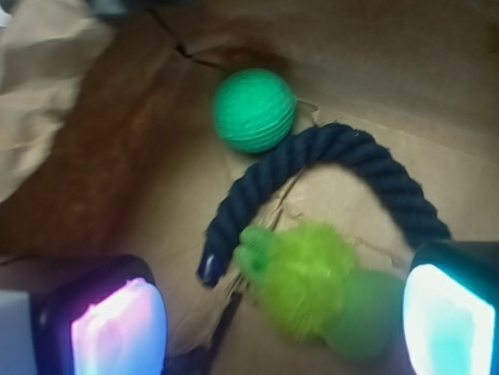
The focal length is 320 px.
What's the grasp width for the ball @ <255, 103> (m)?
0.038 m

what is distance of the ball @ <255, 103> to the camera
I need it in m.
0.142 m

